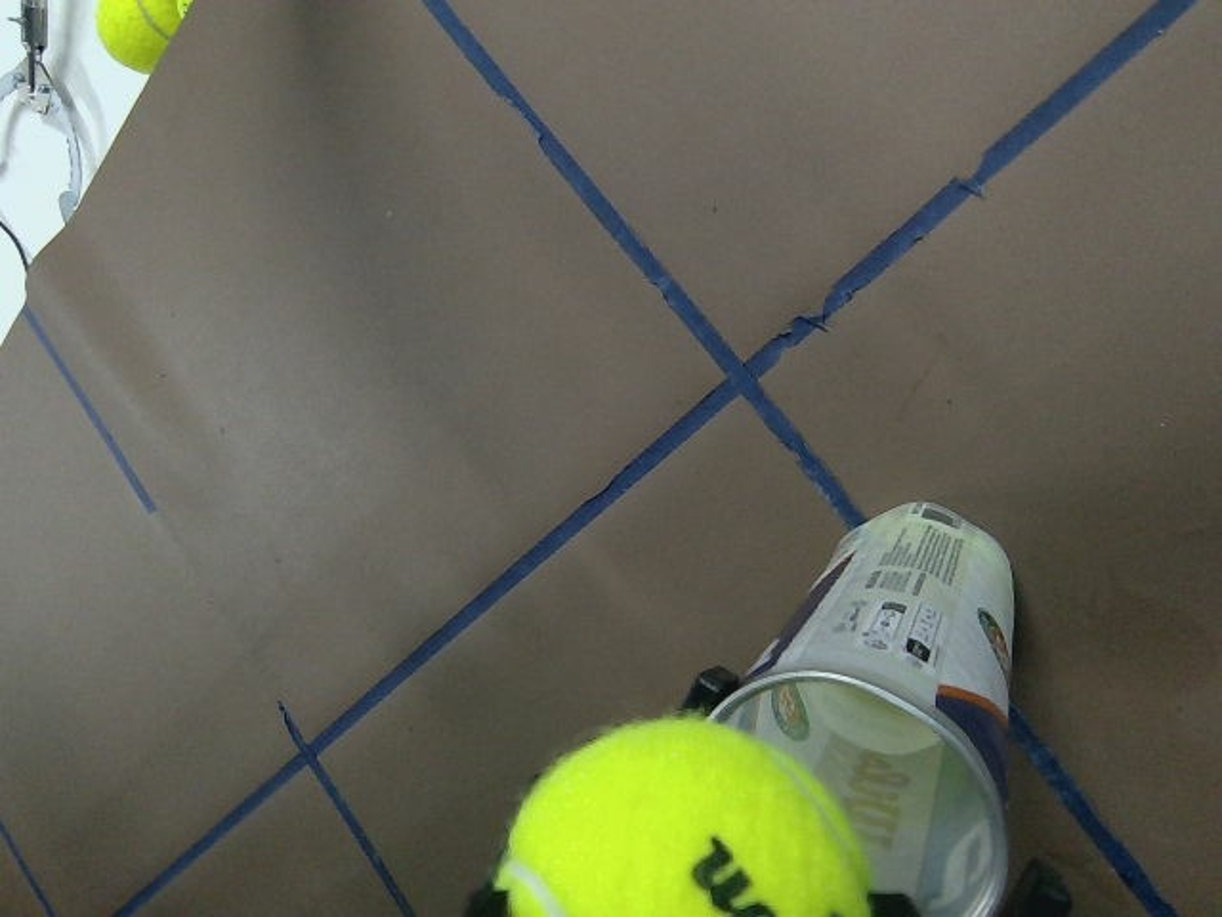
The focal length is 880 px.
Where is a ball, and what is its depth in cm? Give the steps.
Position in the image: (680, 816)
Opposite edges: (516, 816), (844, 816)
Apparent size = 844 − 516 = 328 px
Real size ≈ 5.2 cm
Depth = focal length × real size ÷ apparent size = 880 × 5.2 ÷ 328 = 14.0 cm
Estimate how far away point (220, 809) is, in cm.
65.3
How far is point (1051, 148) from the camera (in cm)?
34.9
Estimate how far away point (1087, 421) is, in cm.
35.8
